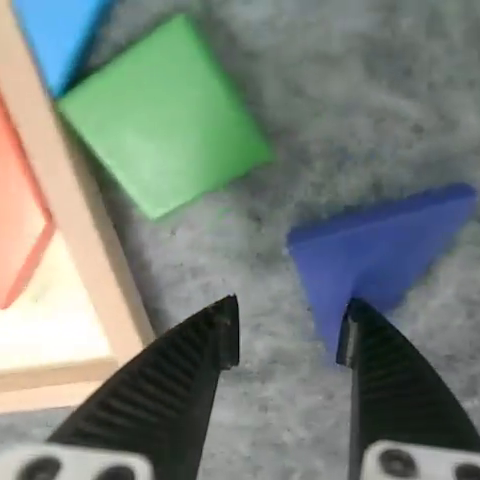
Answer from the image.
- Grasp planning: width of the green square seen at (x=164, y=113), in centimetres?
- 3.6 cm.
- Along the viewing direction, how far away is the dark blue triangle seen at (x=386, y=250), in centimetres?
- 11.9 cm.
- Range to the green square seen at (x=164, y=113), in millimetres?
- 101 mm.
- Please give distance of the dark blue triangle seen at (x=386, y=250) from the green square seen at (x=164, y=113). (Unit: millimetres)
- 65 mm.
